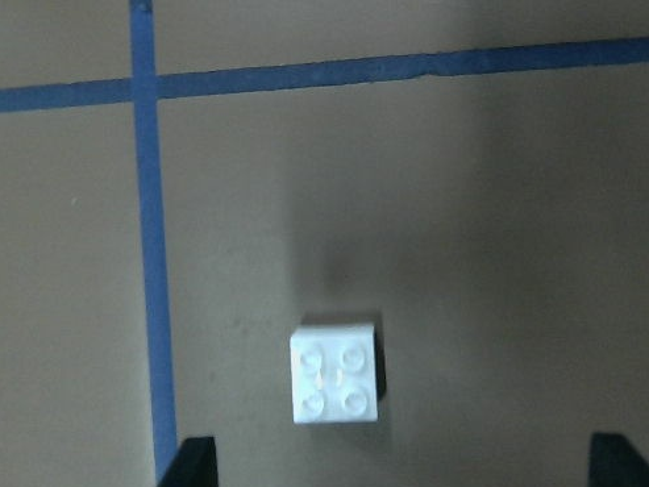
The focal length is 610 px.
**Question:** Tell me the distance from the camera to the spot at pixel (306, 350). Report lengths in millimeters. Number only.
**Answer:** 225

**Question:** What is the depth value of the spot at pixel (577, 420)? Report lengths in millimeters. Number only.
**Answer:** 228

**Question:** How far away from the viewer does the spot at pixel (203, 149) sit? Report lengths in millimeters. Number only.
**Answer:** 242

